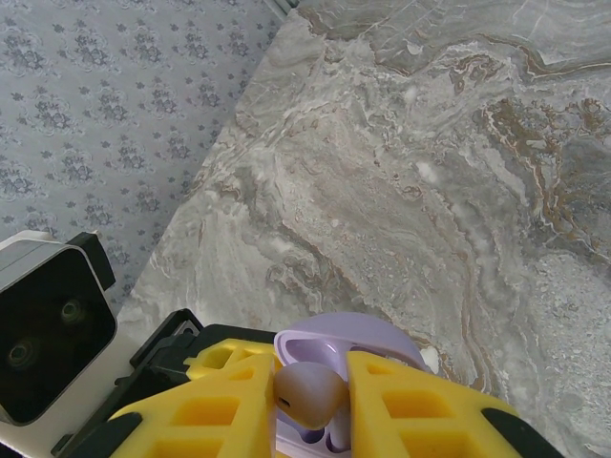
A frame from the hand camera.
(1) Check which of the earbud at (307, 396) and the worktop at (401, 172) is farther from the camera.
(A) the earbud (B) the worktop
Solution: B
(2) How far from the camera would you say pixel (482, 29) is?
(A) 0.399 m (B) 0.830 m (C) 0.192 m (D) 0.092 m
Solution: A
(3) Judging from the image, how far is the earbud at (307, 396) from the worktop at (401, 172)?
(A) 0.342 m (B) 0.545 m
Solution: A
(4) How much distance separates the camera from pixel (498, 404)?
(A) 0.030 m (B) 0.044 m (C) 0.065 m (D) 0.020 m
Solution: C
